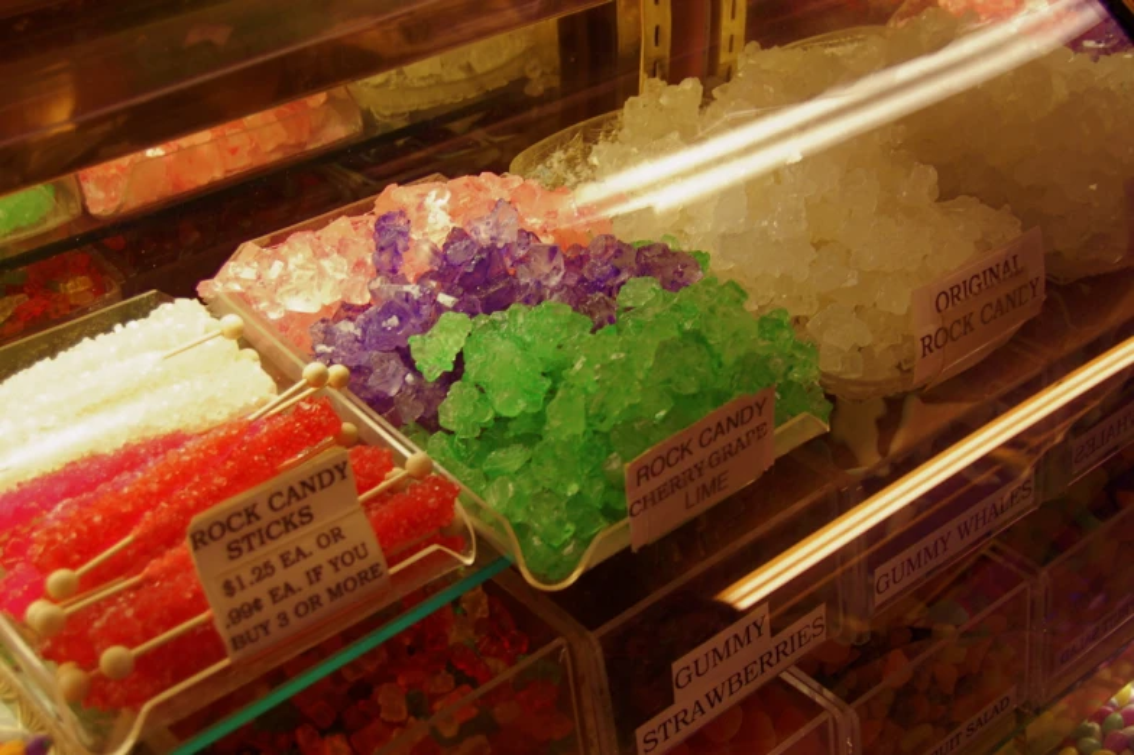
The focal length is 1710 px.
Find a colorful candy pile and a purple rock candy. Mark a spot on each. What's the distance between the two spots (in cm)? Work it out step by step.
Colorful candy pile: at (596, 398), depth: about 88.4 cm
Purple rock candy: at (473, 291), depth: about 99.4 cm
Gap across the image: about 9.2 cm
Depth gap = 99.4 - 88.4 = 11.0 cm
Total distance = sqrt(gap across the image^2 + depth gap^2) = sqrt(9.2^2 + 11.0^2) = 14.3 cm
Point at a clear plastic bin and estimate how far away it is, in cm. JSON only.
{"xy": [472, 502], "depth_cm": 87.5}
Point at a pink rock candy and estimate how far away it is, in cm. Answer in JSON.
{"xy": [349, 246], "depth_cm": 107.3}
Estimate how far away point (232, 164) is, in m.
1.118
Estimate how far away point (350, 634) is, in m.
0.810
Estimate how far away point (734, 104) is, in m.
1.156
